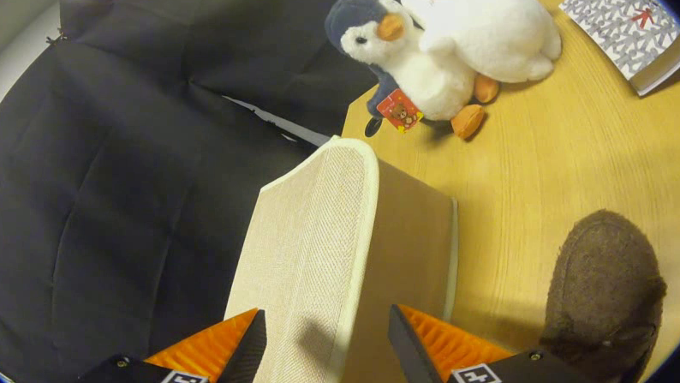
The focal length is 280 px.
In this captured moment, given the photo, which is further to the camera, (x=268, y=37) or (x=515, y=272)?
(x=268, y=37)

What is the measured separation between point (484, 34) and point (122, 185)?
970 mm

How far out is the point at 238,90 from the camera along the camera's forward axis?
0.862 meters

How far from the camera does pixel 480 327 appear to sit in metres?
0.209

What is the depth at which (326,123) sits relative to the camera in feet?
3.108

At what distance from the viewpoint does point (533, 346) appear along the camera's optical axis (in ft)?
0.500

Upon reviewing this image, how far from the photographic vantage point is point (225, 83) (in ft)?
2.748

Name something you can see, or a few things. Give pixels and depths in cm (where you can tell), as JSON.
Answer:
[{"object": "beige storage box", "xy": [335, 265]}, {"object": "wooden table", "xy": [566, 153], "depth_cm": 19.6}]

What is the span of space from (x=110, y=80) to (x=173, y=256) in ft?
2.540

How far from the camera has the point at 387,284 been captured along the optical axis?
0.187 m

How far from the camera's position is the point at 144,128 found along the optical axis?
0.749 m

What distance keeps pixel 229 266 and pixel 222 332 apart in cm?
79.5

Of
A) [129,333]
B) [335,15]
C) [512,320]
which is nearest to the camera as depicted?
[512,320]

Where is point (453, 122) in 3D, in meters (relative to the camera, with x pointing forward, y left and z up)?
(0.314, -0.138, 0.096)

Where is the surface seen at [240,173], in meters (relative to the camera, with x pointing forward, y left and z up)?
(0.883, 0.327, 0.069)

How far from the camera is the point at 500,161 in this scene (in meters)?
0.268

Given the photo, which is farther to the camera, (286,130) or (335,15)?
(286,130)

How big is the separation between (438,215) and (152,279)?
848 millimetres
